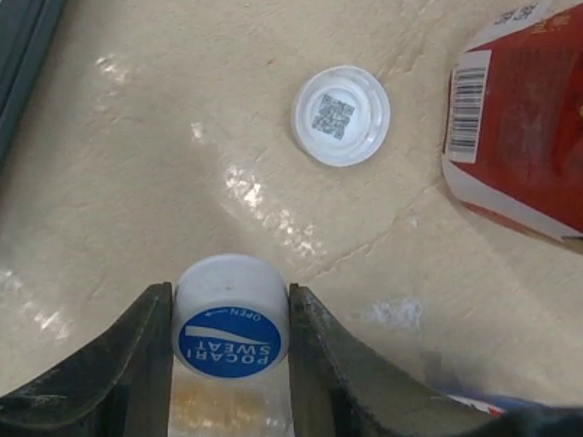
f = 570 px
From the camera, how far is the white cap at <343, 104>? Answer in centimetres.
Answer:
roughly 17.7 centimetres
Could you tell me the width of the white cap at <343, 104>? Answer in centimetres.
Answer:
roughly 3.1 centimetres
